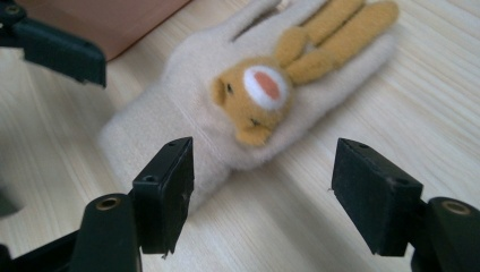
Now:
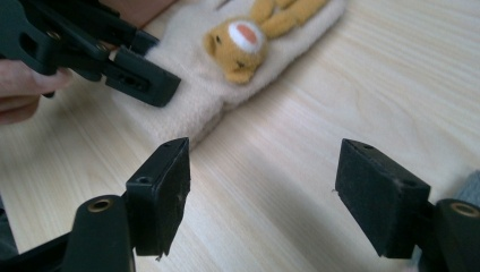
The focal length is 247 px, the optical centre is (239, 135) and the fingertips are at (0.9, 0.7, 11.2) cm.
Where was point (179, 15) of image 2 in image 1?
[186, 43]
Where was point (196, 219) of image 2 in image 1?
out of view
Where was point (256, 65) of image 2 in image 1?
[276, 123]
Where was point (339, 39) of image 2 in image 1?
[384, 87]
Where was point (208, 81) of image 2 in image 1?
[214, 138]
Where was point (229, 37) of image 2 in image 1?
[243, 89]
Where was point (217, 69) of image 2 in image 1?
[227, 123]
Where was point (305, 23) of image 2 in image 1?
[343, 66]
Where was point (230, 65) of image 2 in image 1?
[242, 121]
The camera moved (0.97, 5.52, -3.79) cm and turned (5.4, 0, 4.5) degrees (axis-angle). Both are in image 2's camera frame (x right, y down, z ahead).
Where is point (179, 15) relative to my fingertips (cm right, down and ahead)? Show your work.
Same point in image 1: (186, 43)
Lens distortion: small
With the camera's turn undone = (186, 43) rotated by (-5.4, 0, -4.5) degrees = (182, 73)
Disparity in y = 73 - 15 = 58 px
Pixels from centre = 73 - 135 = -62 px
Depth = (focal length · move down - pixels from centre · move ahead) / disparity = (247 · 5.52 - (-62) · (-3.79)) / 58 = (1363.44 - 234.98) / 58 = 1128.46 / 58 = 19.5 cm
Right of the camera = (x - centre x) · depth / focal length = (179 - 239) · 19.5 / 247 = -4.7 cm
Down from the camera = (y - centre y) · depth / focal length = (15 - 135) · 19.5 / 247 = -9.5 cm
Offset = (right, down, depth) - fingertips = (-4.7, -9.5, 19.5) - (0.9, 0.7, 11.2) = (-5.6, -10.2, 8.3) cm
Would closing now pinch that exact spot? no
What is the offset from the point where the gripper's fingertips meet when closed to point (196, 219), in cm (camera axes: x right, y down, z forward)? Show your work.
Same point in image 1: out of view, so can't triangulate
Estimated depth ≈ 16.0 cm
Right of the camera = (x - centre x) · depth / focal length = (196 - 239) · 16.0 / 247 = -2.8 cm
Down from the camera = (y - centre y) · depth / focal length = (219 - 135) · 16.0 / 247 = 5.4 cm
Offset = (right, down, depth) - fingertips = (-2.8, 5.4, 16.0) - (0.9, 0.7, 11.2) = (-3.7, 4.7, 4.8) cm
Would closing now pinch that exact spot? no
